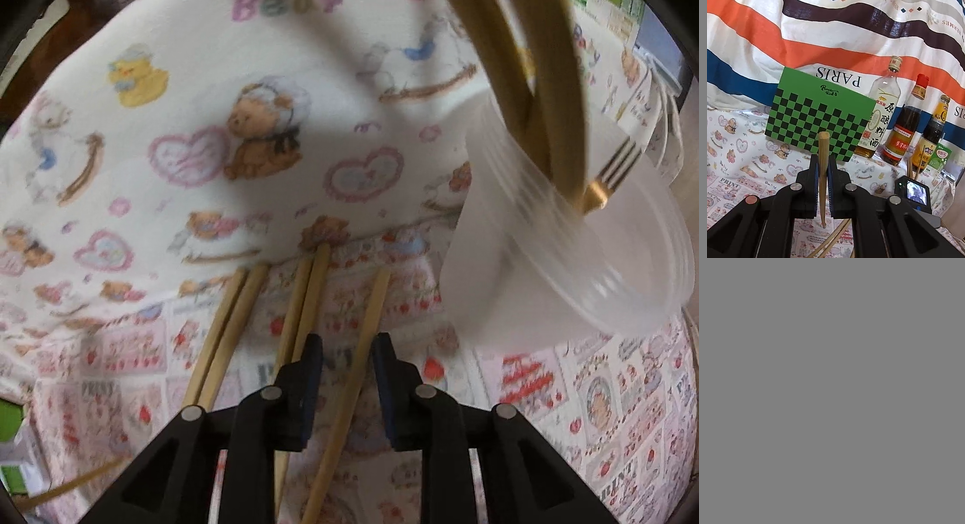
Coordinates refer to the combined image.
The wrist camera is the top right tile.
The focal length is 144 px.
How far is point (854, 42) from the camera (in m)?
0.293
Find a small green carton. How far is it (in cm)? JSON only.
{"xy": [939, 159], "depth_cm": 34.4}
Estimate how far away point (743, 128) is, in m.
0.278
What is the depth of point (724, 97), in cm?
27.6
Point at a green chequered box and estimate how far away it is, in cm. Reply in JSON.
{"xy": [819, 115], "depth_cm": 24.9}
